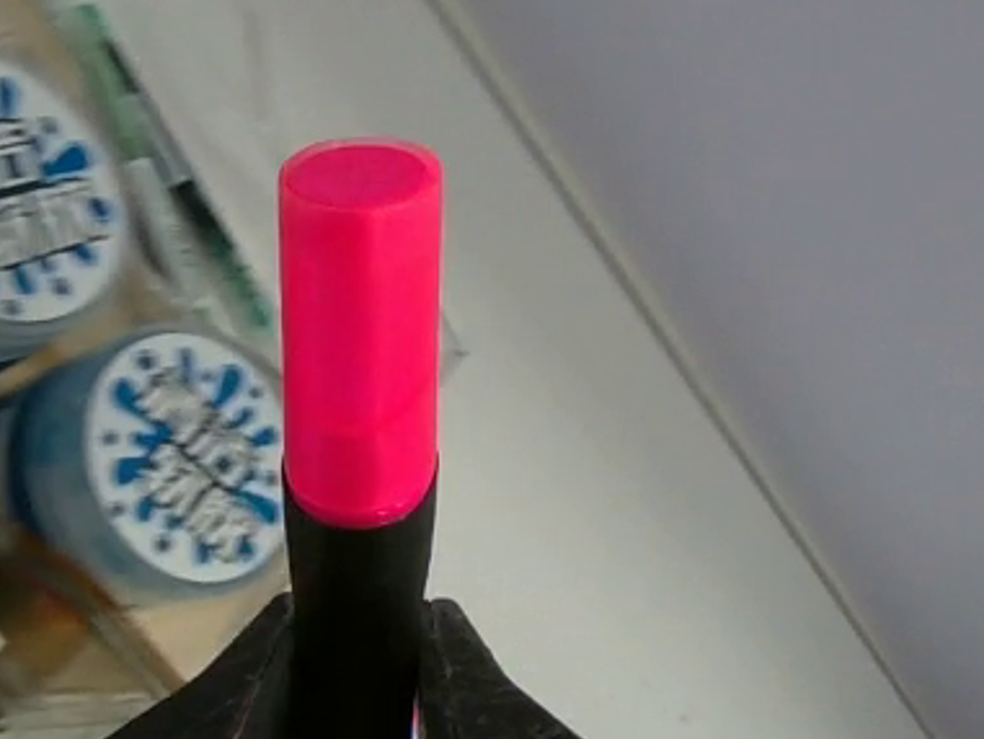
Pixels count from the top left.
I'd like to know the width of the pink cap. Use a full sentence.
A grasp on the pink cap requires a jaw opening of about 14 mm.
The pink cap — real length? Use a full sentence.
Along its longest axis, the pink cap measures 36 mm.
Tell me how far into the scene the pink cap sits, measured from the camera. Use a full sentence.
The pink cap has a depth from the camera of 85 mm.
